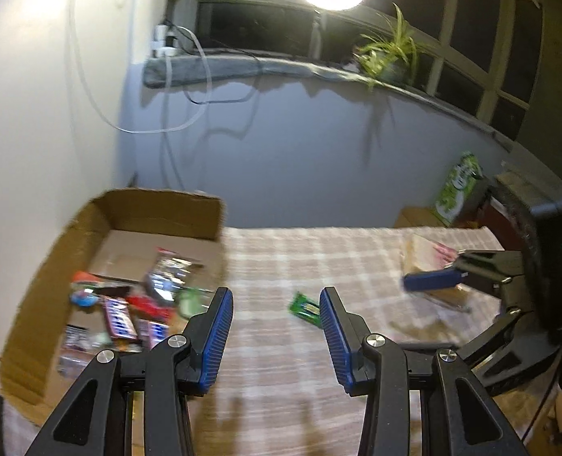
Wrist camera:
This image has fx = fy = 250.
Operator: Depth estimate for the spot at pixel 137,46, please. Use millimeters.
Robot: 438 millimeters.
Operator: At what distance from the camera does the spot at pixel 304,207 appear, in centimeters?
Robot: 84.3 centimeters.
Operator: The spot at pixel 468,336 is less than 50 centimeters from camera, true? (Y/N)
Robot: Y.
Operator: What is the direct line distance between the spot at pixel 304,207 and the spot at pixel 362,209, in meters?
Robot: 0.235 meters.
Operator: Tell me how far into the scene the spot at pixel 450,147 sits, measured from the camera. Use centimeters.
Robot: 76.9 centimeters.
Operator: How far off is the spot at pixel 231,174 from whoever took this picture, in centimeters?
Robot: 71.7 centimeters.
